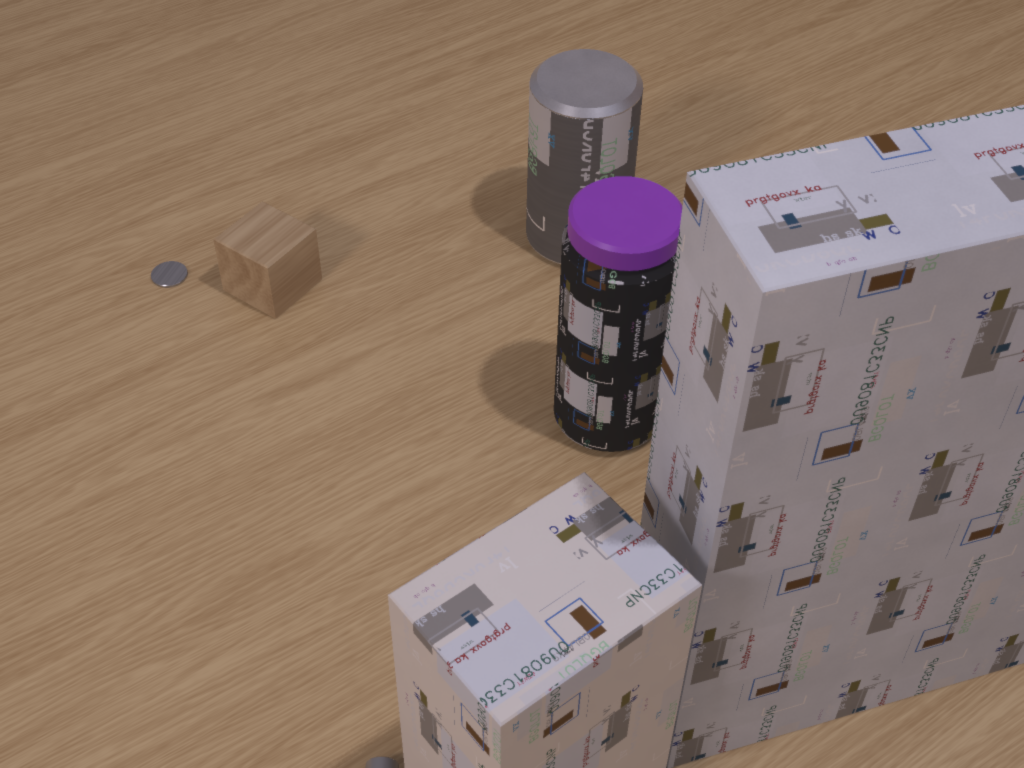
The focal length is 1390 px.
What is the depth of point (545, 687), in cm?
47.6
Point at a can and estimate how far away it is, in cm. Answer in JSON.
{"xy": [577, 136], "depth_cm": 79.4}
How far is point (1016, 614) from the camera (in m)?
0.640
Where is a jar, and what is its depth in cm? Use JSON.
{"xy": [614, 310], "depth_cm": 68.5}
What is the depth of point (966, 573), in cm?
59.4
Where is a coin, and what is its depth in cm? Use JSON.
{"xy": [169, 274], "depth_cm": 86.3}
